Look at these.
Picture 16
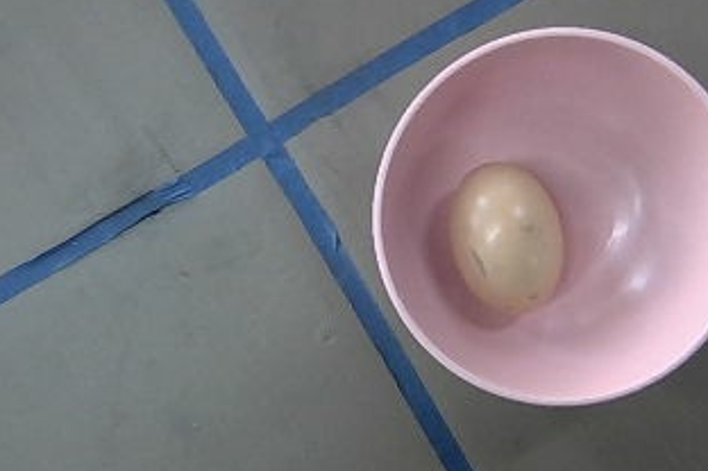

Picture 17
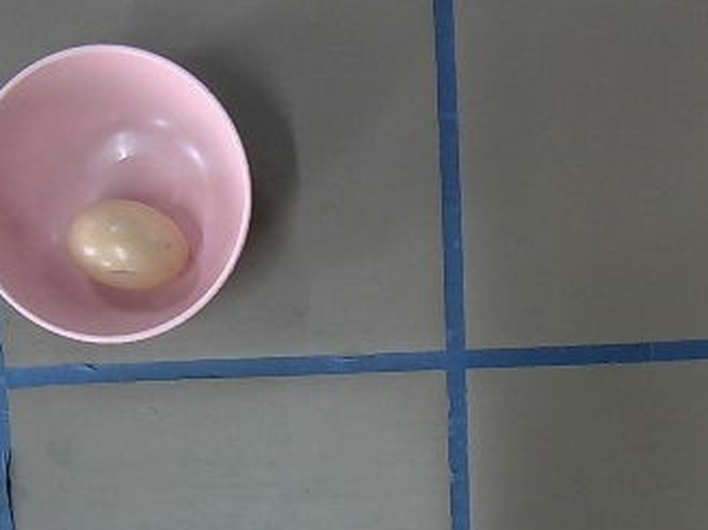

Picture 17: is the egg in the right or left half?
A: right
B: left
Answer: B
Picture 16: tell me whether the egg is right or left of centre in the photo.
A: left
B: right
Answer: B
